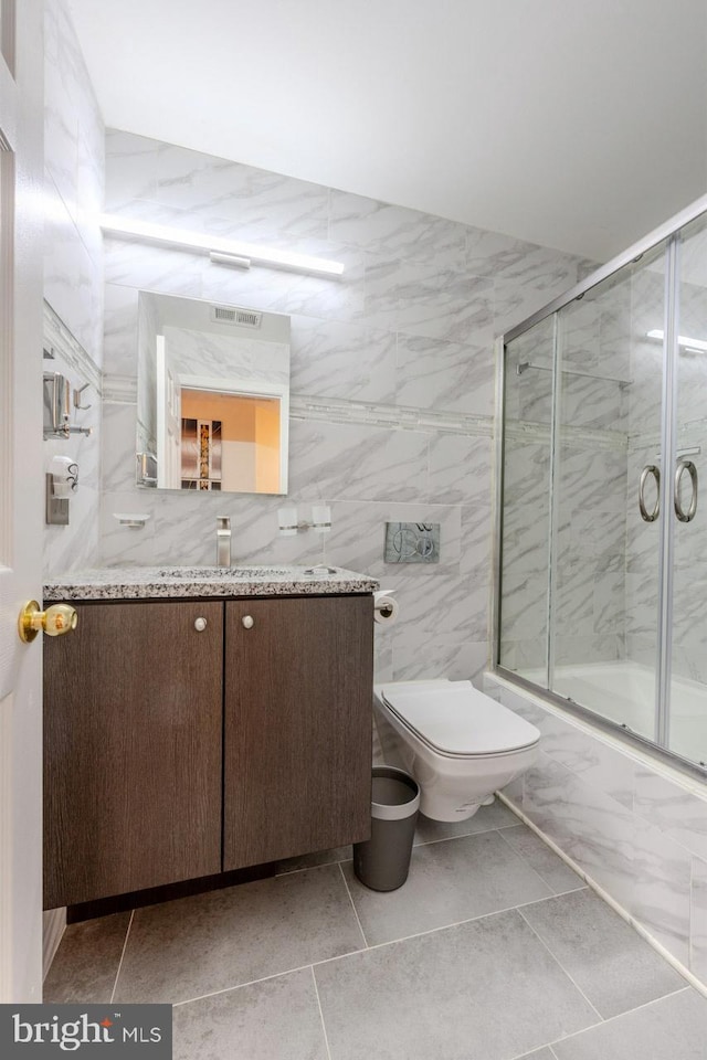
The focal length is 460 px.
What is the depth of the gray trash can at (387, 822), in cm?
137.1
